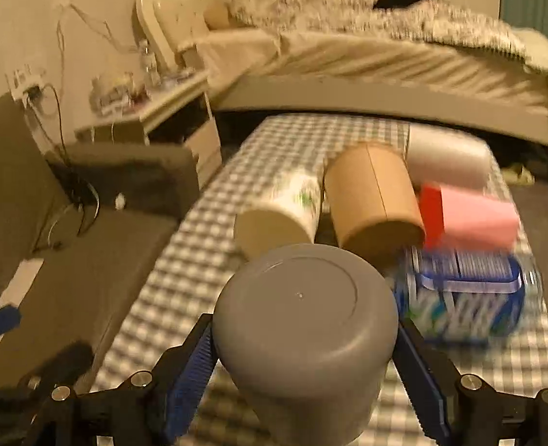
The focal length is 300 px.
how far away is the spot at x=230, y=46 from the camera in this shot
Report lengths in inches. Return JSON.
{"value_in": 45.3}
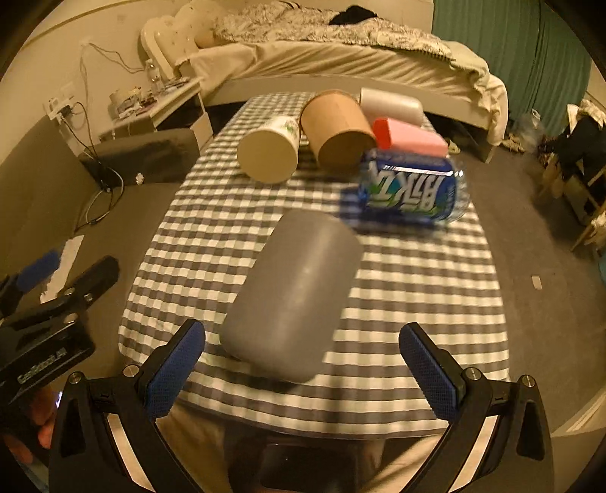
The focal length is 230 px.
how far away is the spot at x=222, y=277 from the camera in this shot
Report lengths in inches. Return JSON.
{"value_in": 8.1}
